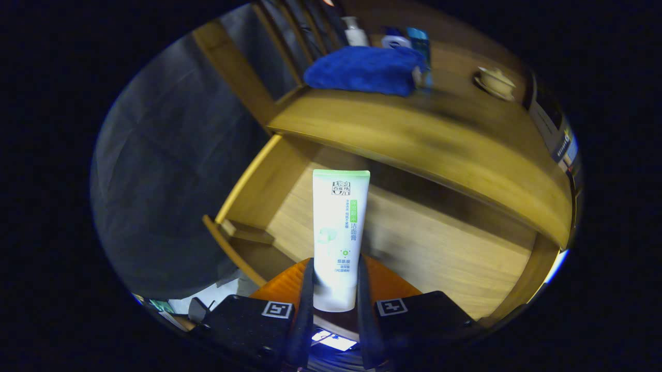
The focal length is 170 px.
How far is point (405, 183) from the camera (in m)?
0.257
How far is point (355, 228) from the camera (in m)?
0.112
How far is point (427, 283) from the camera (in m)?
0.188
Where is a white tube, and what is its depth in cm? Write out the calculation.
Location: (339, 185)
Edge pixels: (314, 240), (360, 240)
Apparent size = 360 - 314 = 46 px
Physical size: about 3.2 cm
Distance from the camera = focal length * physical size / apparent size = 170 * 3.2 / 46 = 11.8 cm
